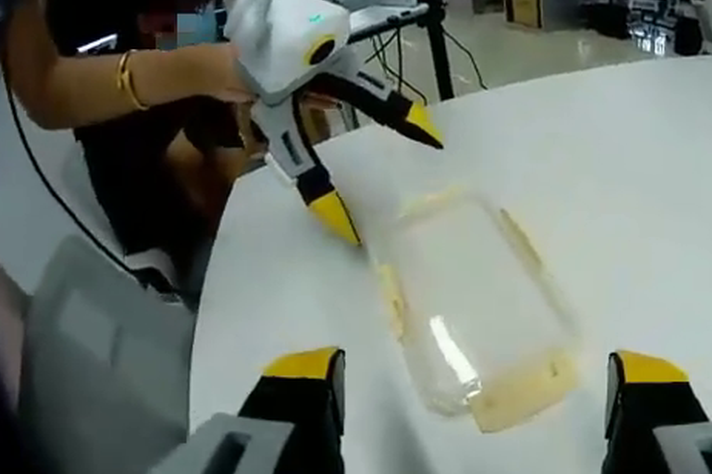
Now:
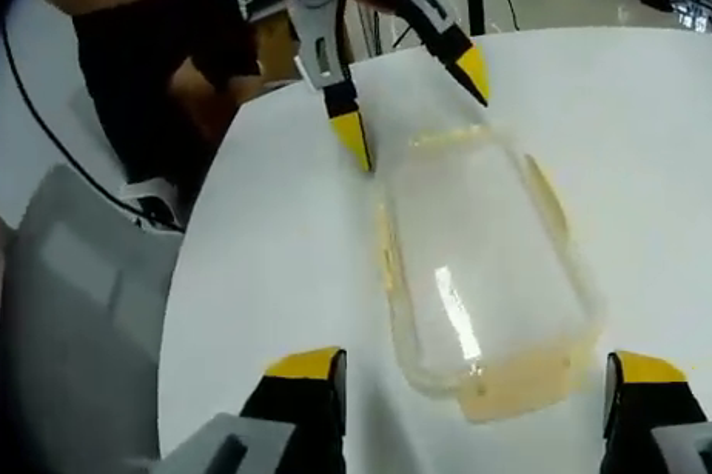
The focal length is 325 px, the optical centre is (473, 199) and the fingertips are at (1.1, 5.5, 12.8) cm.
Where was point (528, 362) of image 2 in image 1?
[521, 373]
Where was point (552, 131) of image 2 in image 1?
[521, 183]
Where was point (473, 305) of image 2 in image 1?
[466, 338]
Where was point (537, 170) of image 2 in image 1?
[510, 220]
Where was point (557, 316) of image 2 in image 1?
[539, 334]
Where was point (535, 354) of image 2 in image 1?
[527, 368]
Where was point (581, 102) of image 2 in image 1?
[546, 152]
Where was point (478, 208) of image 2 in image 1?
[463, 260]
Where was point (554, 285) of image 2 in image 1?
[534, 311]
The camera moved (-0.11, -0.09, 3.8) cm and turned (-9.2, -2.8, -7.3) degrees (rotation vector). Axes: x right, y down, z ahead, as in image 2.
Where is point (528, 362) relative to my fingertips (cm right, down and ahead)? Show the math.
Match in image 1: (521, 373)
Lens distortion: too large to triangulate
Depth by eye ≈ 14.6 cm
Right of the camera ≈ 2.7 cm
Down from the camera ≈ 8.1 cm
Offset = (right, down, depth) - fingertips = (2.7, 8.1, 14.6) - (1.1, 5.5, 12.8) = (1.6, 2.6, 1.8) cm
If I closed now, would that point be between the fingertips? no
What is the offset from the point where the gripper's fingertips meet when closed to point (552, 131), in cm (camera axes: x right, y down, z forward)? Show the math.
Match in image 1: (521, 183)
Lens distortion: small
With the camera's turn undone = (521, 183) rotated by (9.2, 2.8, 7.3) degrees = (544, 137)
Disparity in x = 544 - 552 = -8 px, too small to triangulate
Depth by eye ≈ 27.1 cm
Right of the camera ≈ 6.8 cm
Down from the camera ≈ -5.9 cm
Offset = (right, down, depth) - fingertips = (6.8, -5.9, 27.1) - (1.1, 5.5, 12.8) = (5.7, -11.4, 14.3) cm
If I closed now, would that point be between the fingertips? no
